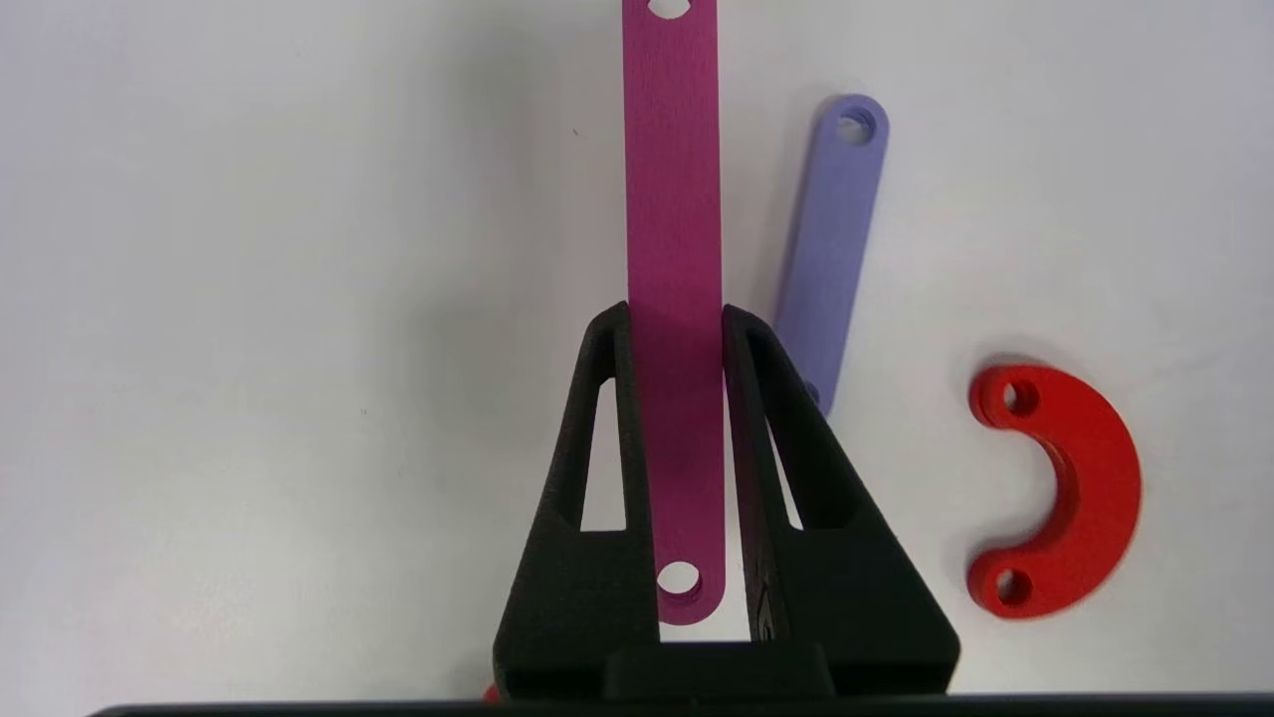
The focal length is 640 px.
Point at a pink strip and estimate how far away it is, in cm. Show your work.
Location: (673, 199)
Endpoints: (630, 313), (721, 311)
Size in the image = √((721 - 630)² + (313 - 311)²) = 91 px
Actual size ≈ 1.7 cm
Depth = focal length × actual size / size in the image = 640 × 1.7 / 91 = 12.0 cm
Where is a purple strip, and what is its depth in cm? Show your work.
Location: (834, 238)
Endpoints: (788, 243), (863, 259)
Size in the image = √((863 - 788)² + (259 - 243)²) = 77 px
Actual size ≈ 2.0 cm
Depth = focal length × actual size / size in the image = 640 × 2.0 / 77 = 16.6 cm
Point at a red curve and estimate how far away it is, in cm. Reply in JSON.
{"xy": [1080, 493], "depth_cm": 16.8}
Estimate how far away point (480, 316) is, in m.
0.163
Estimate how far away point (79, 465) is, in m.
0.156
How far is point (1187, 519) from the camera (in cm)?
17.7
